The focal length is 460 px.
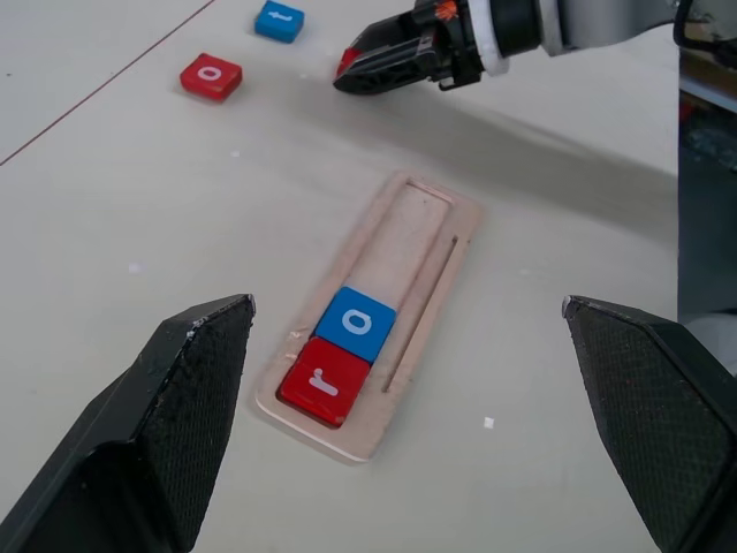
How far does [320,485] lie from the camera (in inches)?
7.17

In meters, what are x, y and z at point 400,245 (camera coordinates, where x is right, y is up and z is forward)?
(0.017, 0.017, 0.248)

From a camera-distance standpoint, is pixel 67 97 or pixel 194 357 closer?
pixel 194 357

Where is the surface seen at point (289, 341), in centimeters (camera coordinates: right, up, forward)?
(-3.6, -2.9, 20.9)

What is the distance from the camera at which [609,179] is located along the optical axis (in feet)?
1.027

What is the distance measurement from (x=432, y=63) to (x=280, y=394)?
8.28 inches

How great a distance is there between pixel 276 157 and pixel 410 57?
0.337 feet

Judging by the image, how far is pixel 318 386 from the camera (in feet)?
0.655

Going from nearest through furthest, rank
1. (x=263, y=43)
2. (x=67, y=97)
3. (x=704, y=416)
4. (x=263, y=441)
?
(x=704, y=416) < (x=263, y=441) < (x=67, y=97) < (x=263, y=43)

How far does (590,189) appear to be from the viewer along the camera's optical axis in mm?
303

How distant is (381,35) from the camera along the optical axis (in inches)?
11.80

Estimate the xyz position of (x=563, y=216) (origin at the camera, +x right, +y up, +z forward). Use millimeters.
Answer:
(123, 39, 286)

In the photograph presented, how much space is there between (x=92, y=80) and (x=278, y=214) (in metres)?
0.143

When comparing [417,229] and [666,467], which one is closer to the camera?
[666,467]

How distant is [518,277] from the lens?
0.836 ft

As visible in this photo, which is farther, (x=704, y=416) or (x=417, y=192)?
(x=417, y=192)

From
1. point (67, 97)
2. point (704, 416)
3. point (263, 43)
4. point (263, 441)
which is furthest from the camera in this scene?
point (263, 43)

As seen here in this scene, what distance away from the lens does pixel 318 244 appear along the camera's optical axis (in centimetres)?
23.8

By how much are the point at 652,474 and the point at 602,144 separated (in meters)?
0.318

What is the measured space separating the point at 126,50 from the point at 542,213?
0.280 meters

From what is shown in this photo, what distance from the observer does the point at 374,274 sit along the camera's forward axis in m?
0.236

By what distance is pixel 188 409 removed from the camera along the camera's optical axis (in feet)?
0.227

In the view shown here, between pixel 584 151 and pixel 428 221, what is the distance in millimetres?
147
